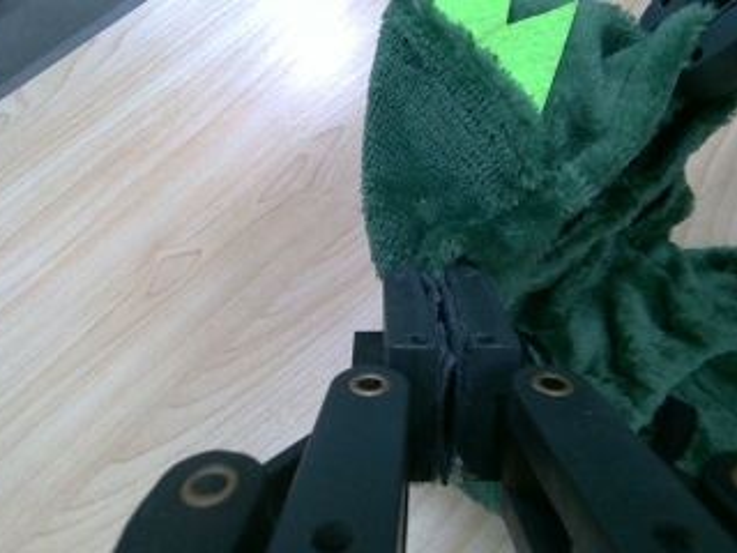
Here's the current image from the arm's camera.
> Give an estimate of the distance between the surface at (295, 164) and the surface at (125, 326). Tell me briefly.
Straight line: 11.4 centimetres.
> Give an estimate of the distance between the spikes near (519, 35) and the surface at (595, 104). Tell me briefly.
Straight line: 2.0 centimetres.
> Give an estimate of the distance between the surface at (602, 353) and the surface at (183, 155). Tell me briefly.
Straight line: 22.9 centimetres.
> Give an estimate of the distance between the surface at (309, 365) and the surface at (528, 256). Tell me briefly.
Straight line: 12.7 centimetres.
